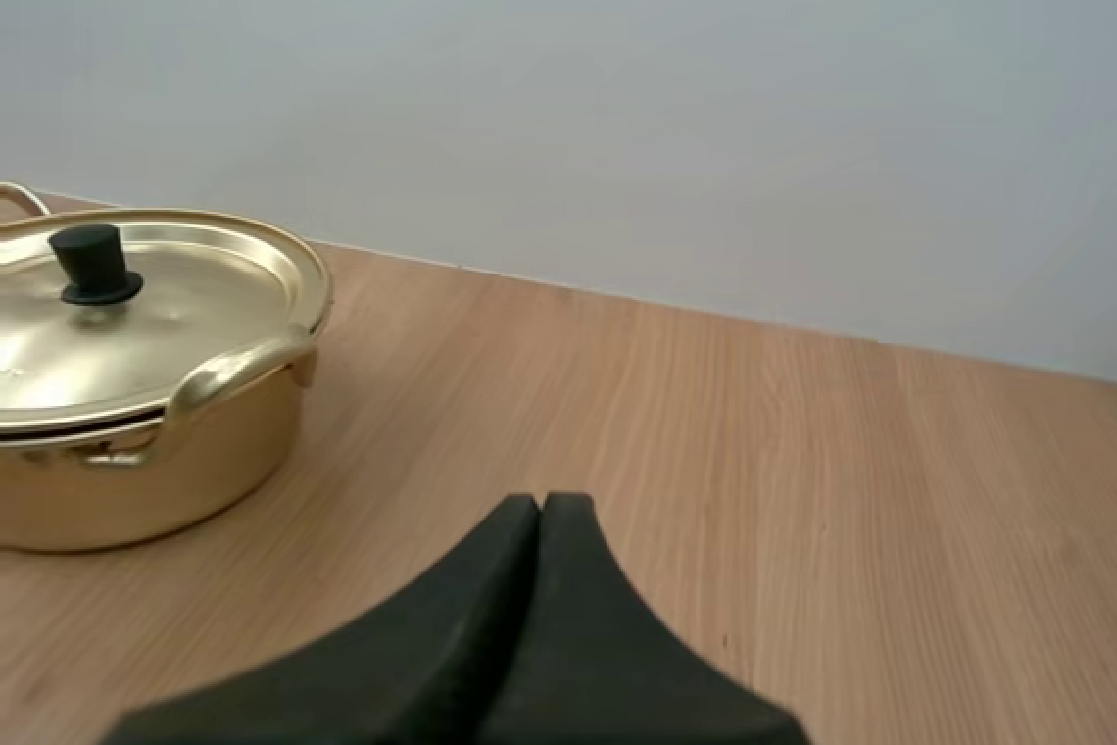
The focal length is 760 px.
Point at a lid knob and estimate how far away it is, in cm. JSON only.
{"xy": [89, 248], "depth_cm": 27.6}
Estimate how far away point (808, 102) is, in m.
0.429
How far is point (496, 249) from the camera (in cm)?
50.6
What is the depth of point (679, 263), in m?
0.490
